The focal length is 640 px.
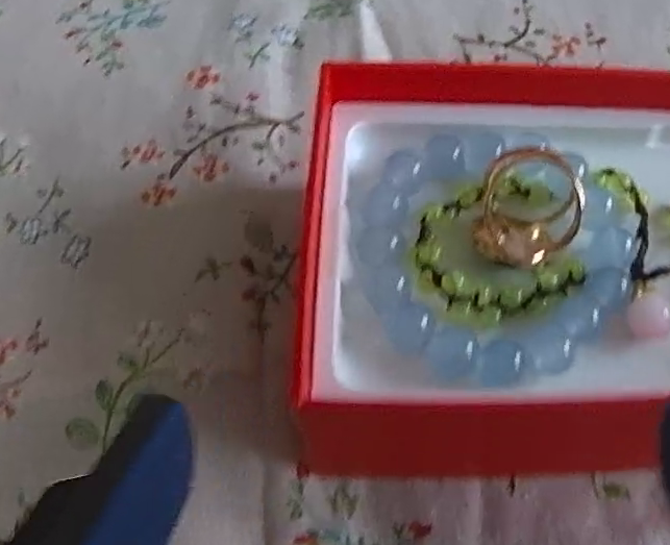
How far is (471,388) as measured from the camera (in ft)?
0.53

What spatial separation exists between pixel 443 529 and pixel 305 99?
143 millimetres

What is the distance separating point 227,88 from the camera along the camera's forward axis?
0.25 meters

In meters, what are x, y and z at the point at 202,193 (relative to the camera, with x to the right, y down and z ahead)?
(-0.041, -0.024, 0.230)

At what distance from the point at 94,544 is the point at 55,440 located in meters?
0.12

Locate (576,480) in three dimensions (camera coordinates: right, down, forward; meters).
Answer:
(0.062, 0.056, 0.187)

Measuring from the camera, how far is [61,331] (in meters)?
0.21

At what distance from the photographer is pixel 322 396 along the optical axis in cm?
15.9

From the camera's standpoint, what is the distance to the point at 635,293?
0.559ft

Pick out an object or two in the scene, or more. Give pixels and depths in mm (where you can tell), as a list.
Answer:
- gold ring [531, 204]
- green bead bracelet [485, 294]
- blue bead bracelet [420, 319]
- red box [639, 430]: 155 mm

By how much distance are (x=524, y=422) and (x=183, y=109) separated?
0.15 metres

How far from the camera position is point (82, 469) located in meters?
0.19

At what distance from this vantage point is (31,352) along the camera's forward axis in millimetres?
209

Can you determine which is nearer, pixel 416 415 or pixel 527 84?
pixel 416 415

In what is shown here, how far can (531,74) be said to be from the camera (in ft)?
0.61

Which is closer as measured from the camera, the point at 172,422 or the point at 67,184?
the point at 172,422

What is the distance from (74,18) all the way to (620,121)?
20.9 centimetres

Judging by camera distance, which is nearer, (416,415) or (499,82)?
(416,415)
